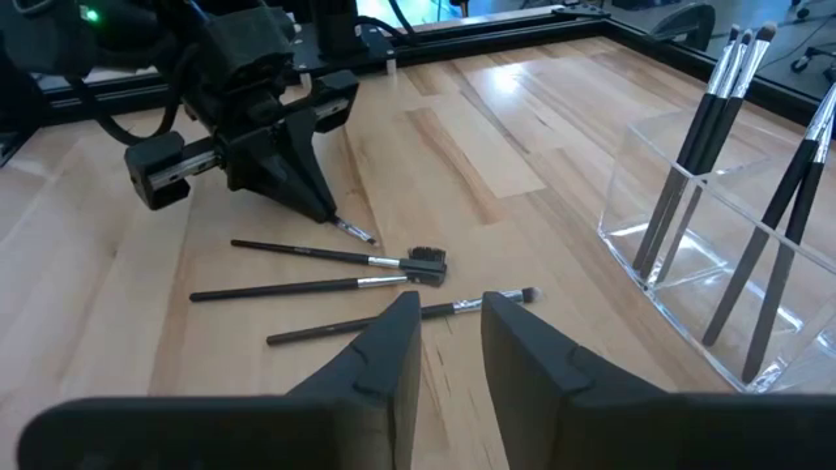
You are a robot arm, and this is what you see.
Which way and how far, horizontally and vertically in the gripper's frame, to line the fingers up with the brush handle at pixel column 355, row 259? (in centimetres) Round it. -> You'd move 5 cm left and 5 cm down.
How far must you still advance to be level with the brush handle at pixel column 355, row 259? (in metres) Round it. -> Close to 0.16 m.
